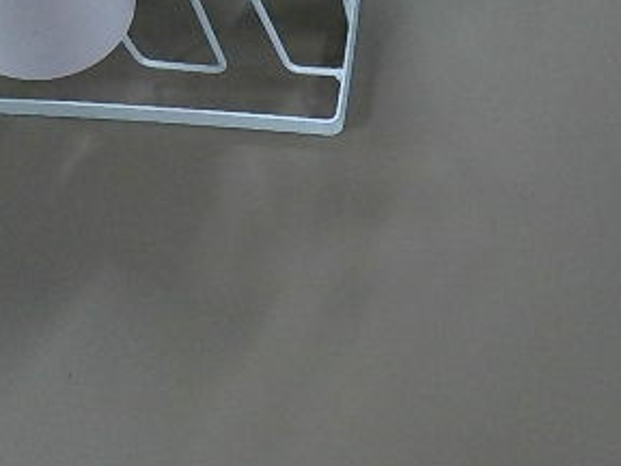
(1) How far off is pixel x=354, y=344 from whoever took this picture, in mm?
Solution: 451 millimeters
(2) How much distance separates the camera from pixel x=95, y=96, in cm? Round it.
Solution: 51 centimeters
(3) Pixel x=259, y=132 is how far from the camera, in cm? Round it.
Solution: 49 centimeters
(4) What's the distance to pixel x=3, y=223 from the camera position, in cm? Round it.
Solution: 50 centimeters
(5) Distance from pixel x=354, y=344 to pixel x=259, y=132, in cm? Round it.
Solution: 11 centimeters
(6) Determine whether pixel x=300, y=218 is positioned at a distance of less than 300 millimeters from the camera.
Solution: no
